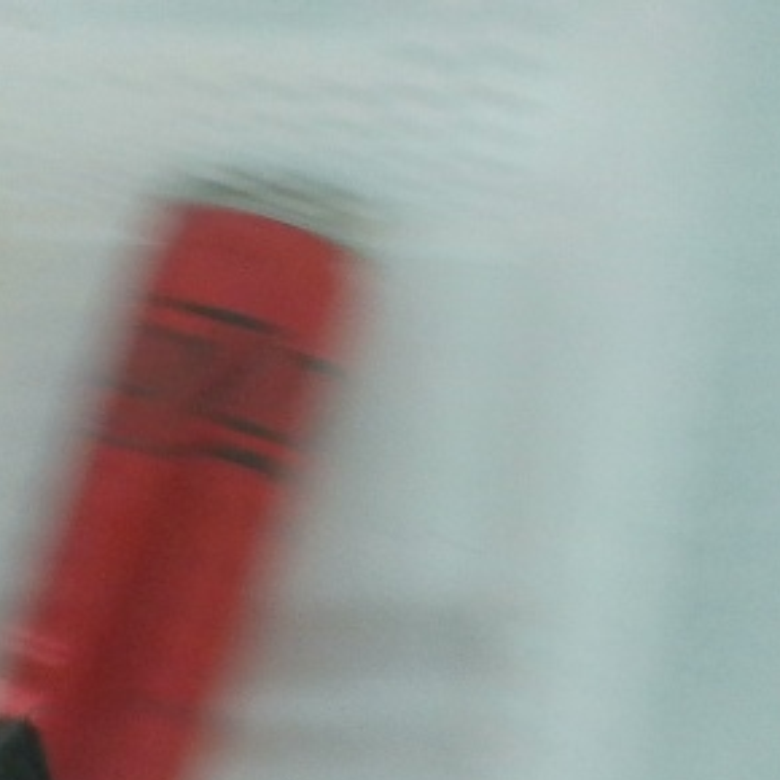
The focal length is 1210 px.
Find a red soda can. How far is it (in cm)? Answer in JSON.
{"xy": [186, 498], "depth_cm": 27.0}
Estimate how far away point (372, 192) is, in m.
0.31
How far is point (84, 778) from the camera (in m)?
0.26
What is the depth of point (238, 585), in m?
0.28
